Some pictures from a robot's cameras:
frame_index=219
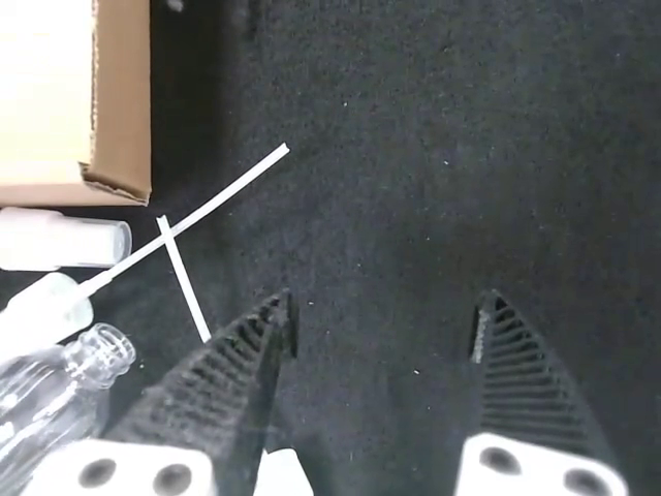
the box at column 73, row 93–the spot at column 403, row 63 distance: 11.6 centimetres
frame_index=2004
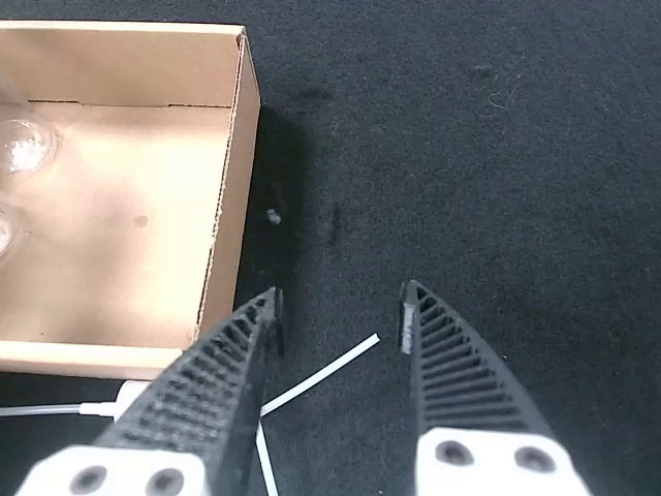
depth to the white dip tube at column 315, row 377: 19.8 centimetres
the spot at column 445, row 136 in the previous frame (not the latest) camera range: 18.1 centimetres
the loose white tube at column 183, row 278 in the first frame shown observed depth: 18.0 centimetres
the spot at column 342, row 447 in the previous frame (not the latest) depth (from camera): 17.9 centimetres
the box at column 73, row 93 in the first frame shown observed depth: 14.4 centimetres
